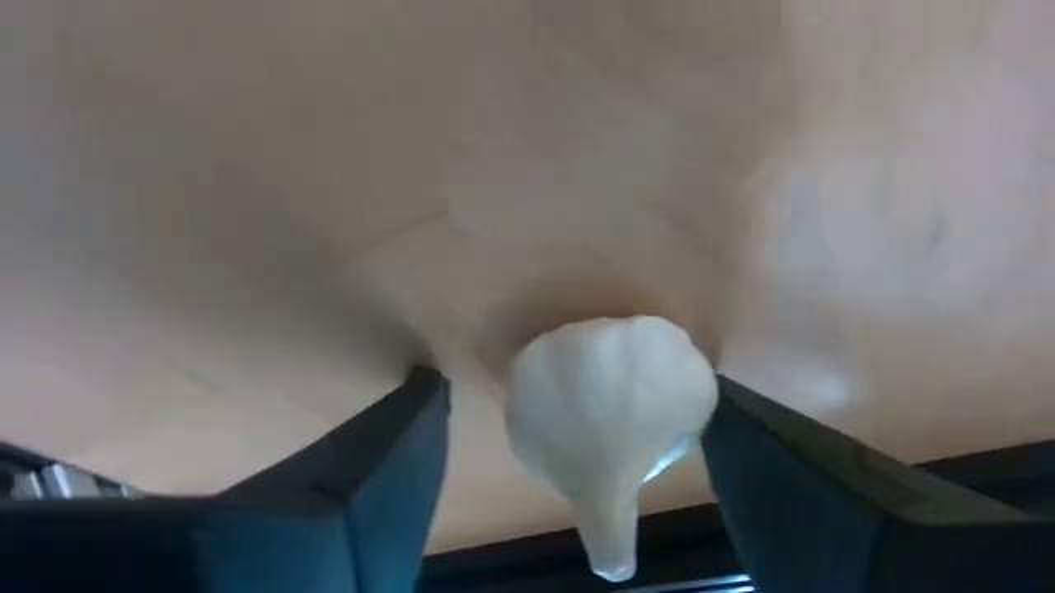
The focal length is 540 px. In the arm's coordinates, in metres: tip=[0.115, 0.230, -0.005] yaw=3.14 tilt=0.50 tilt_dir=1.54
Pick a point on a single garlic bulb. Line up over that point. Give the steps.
Single garlic bulb: at (614, 410)
Where the gripper would land: (580, 390)
Offset right in the picture ~ 0.003 m
Offset up in the picture ~ 0.021 m (measured in the arm's xy plane; from this camera angle, the point appears below the landing spot)
Picture right, in the arm's axes = (cos(yaw), sin(yaw)) = (cos(3.14), sin(3.14)) = (-1.000, 0.002)
Picture up, in the arm's axes = (-sin(yaw), cos(yaw)) = (-0.002, -1.000)
Move = offset right * picture right + offset up * picture up = 0.003 * (-1.000, 0.002) + 0.021 * (-0.002, -1.000) = (-0.003, -0.021) m
Goal = tip + move = (0.115, 0.230) + (-0.003, -0.021) = (0.112, 0.209) m
Length of the move = sqrt((-0.003)**2 + (-0.021)**2) = 0.021 m
Lined up to begin with (within 0.02 m)? 0.021 >= 0.02, so no
